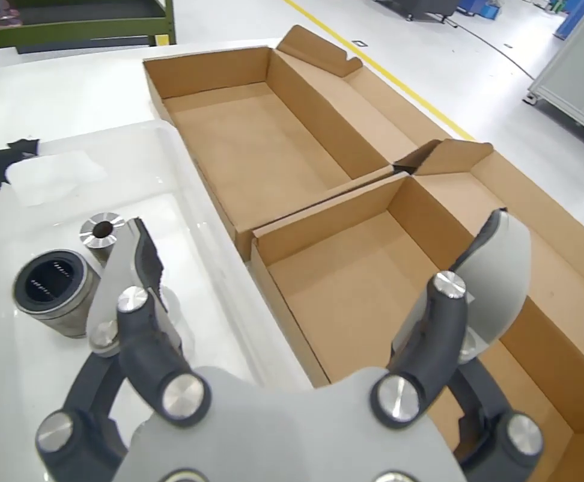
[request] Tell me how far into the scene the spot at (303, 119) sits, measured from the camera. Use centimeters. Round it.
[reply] 45cm
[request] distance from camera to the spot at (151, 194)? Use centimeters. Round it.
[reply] 35cm
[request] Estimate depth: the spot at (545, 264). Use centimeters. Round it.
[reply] 34cm
